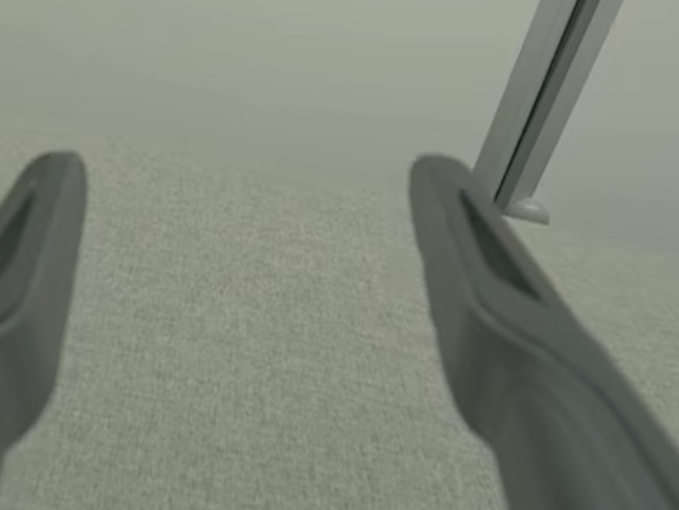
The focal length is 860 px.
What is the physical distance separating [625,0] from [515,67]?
105 mm

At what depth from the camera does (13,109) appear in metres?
0.451

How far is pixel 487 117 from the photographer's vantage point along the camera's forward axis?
2.527 ft

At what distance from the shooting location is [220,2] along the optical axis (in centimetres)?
70.4

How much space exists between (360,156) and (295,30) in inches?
5.26

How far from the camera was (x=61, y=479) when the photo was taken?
0.251 m

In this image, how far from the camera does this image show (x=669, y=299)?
0.444 metres

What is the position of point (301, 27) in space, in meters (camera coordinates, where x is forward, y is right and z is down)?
(0.717, -0.032, -0.197)

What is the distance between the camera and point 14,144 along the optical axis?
1.351ft

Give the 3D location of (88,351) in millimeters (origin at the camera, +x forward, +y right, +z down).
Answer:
(296, -86, 33)

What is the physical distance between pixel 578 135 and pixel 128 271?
55.1 cm

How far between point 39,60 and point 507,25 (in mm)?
412

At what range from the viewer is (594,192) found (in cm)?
82.0

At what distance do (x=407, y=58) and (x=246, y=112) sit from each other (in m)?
0.151

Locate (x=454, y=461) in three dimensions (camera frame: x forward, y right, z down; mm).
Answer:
(301, 38, 67)

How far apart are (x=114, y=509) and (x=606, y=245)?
1.061ft

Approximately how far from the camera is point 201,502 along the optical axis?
25.9cm

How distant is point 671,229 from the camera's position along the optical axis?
840 mm
